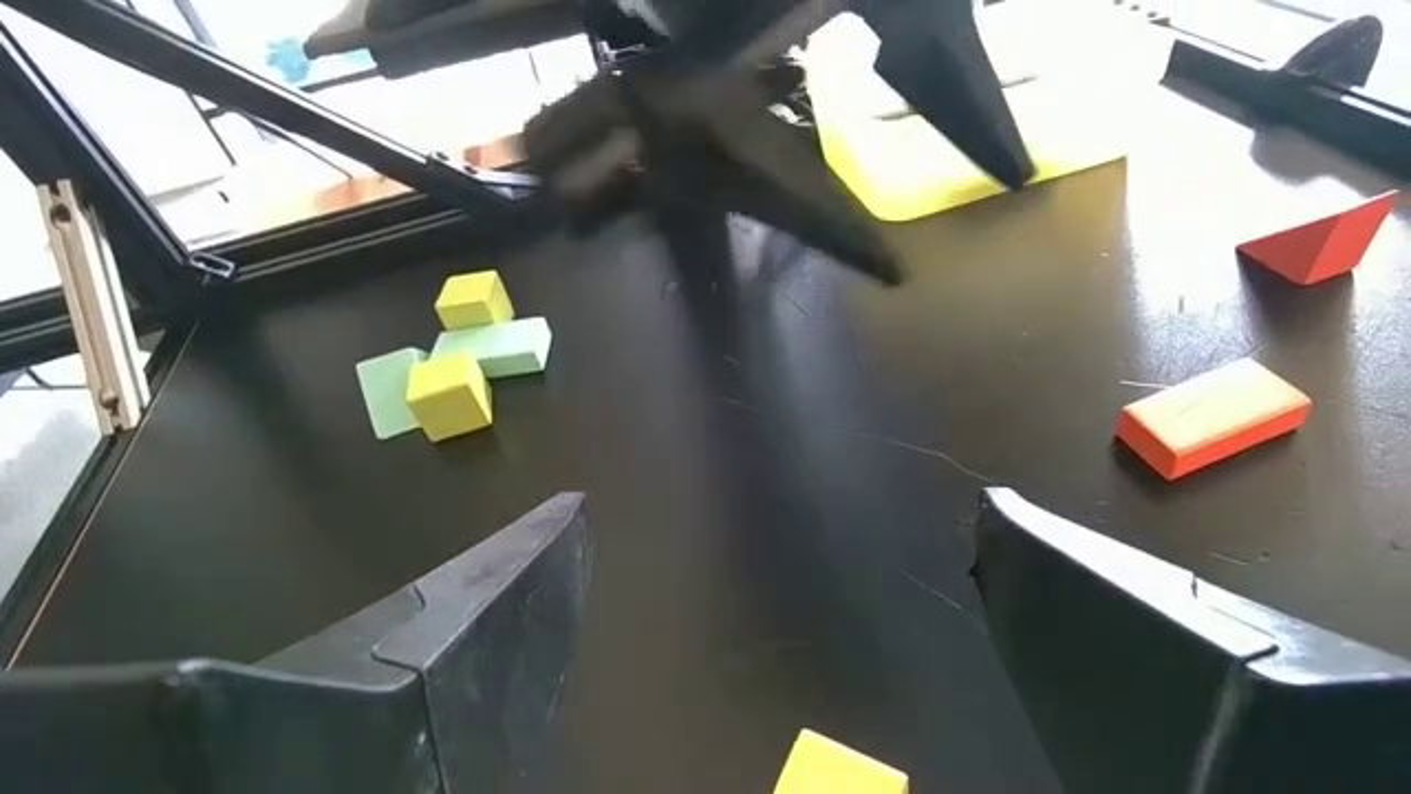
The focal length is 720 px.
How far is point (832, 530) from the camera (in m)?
0.280
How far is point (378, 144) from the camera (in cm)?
45.2
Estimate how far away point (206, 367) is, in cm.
44.1
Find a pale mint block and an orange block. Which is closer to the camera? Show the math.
Pale mint block: at (384, 373), depth ≈ 37.4 cm
Orange block: at (1237, 406), depth ≈ 27.0 cm
Compare the depths: 27.0 < 37.4
Closer: orange block
